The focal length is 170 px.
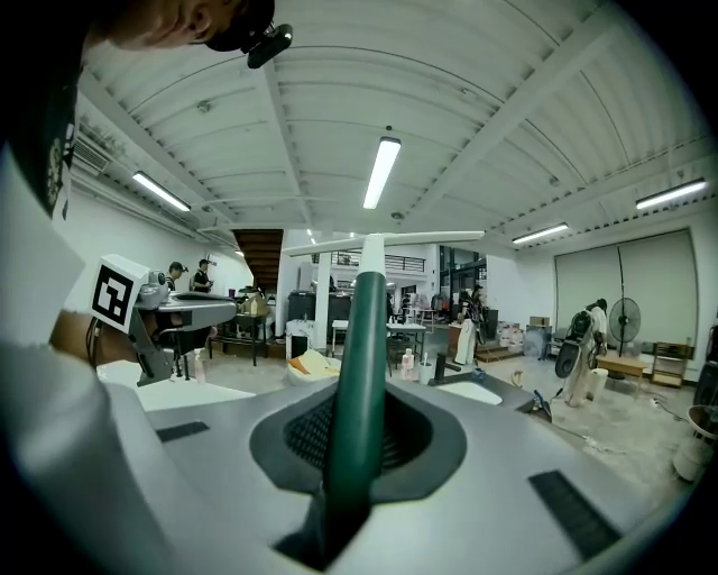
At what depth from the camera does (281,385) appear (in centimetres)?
204.8

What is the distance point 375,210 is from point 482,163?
6.381 ft

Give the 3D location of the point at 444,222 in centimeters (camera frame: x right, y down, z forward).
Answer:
(175.1, -140.9, 322.4)

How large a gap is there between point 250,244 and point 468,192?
4.79 m

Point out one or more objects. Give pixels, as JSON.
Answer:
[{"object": "white blade", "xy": [383, 239]}, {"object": "dark green handle", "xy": [360, 381]}]

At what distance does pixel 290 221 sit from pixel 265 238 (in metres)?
1.04

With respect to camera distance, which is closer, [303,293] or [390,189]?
[390,189]

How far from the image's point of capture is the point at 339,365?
2.42m

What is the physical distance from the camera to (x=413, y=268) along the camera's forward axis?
21.940 feet

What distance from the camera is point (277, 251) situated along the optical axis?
401.3cm

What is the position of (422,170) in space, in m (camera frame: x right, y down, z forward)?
(0.780, -1.535, 1.842)

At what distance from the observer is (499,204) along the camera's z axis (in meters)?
2.21

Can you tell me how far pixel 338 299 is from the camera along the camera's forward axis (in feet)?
11.59

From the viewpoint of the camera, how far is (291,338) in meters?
2.66

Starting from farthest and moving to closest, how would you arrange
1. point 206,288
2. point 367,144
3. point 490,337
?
1. point 490,337
2. point 206,288
3. point 367,144

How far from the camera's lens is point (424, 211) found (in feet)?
8.32

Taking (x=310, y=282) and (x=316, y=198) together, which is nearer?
(x=316, y=198)

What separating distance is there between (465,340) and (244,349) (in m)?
4.50
